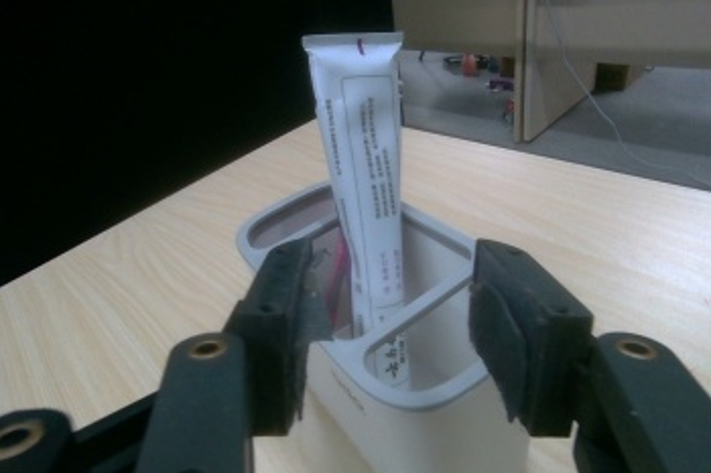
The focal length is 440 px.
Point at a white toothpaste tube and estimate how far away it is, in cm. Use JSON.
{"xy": [352, 57], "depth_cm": 19.4}
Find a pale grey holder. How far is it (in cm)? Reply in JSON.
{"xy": [433, 435], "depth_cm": 13.3}
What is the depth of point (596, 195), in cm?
38.3
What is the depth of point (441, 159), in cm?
48.3
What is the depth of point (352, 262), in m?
0.217
